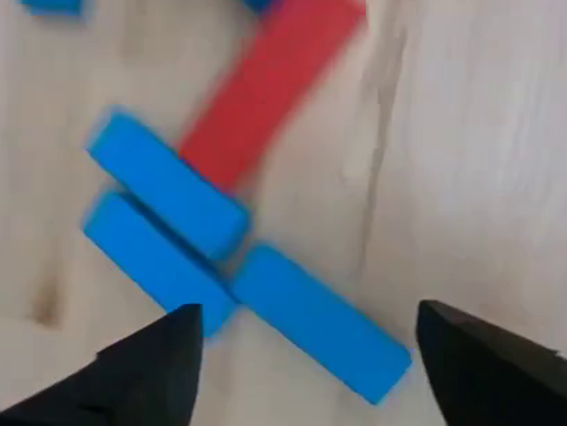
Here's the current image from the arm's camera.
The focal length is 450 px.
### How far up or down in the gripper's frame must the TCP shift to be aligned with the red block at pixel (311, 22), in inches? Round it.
up 3 in

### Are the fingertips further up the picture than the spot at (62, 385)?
yes

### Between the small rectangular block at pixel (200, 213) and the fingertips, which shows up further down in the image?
the fingertips

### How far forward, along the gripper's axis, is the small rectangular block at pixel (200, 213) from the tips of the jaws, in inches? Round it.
3 in

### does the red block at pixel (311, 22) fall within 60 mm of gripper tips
no

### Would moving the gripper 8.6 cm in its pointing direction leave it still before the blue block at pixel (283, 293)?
no

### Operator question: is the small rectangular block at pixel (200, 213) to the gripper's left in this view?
yes

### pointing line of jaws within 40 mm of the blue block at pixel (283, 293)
yes

